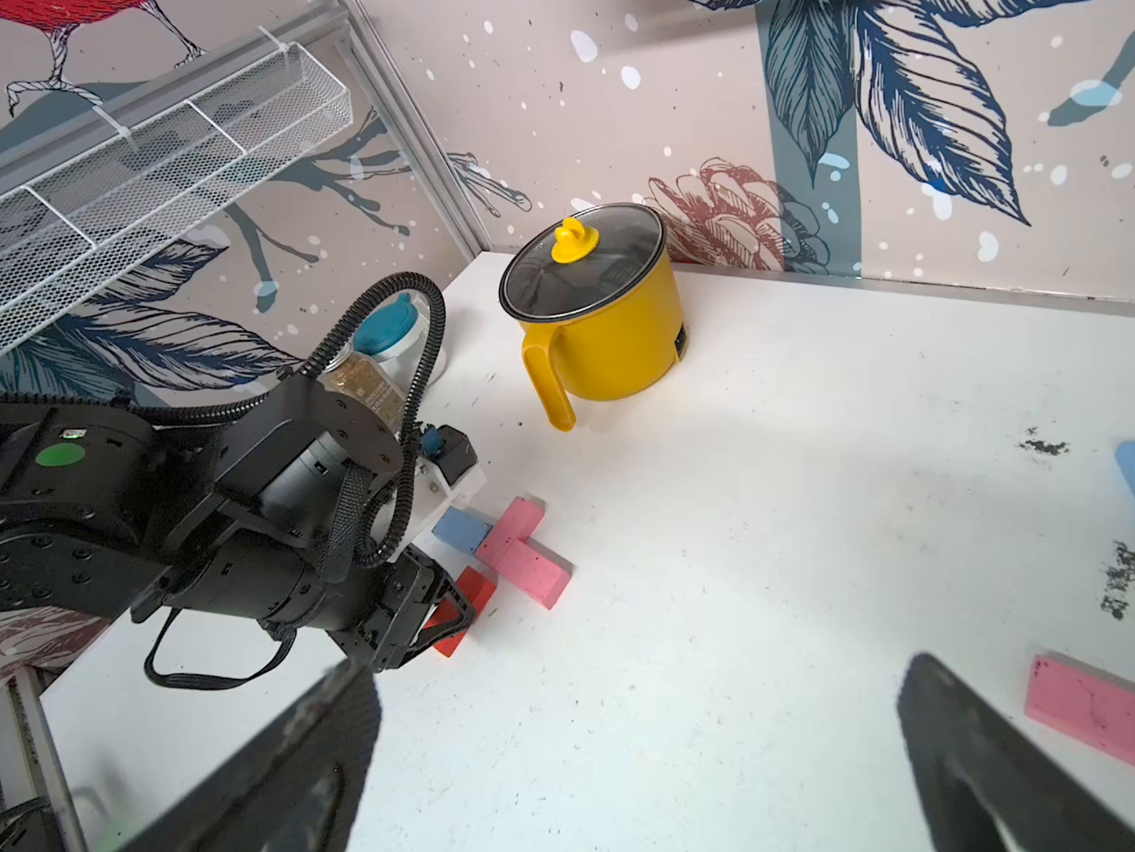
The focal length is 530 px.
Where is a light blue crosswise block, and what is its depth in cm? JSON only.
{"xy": [461, 529], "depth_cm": 48.4}
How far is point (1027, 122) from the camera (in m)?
0.417
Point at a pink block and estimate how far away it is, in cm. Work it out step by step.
Position in the image: (1082, 705)
Opposite edges: (1096, 747), (1123, 688)
Size in pixels = √((1123 - 1096)² + (747 - 688)²) = 65 px
Real size ≈ 3.2 cm
Depth = focal length · real size / size in pixels = 530 · 3.2 / 65 = 26.1 cm
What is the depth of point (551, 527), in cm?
47.1
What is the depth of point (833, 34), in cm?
44.7
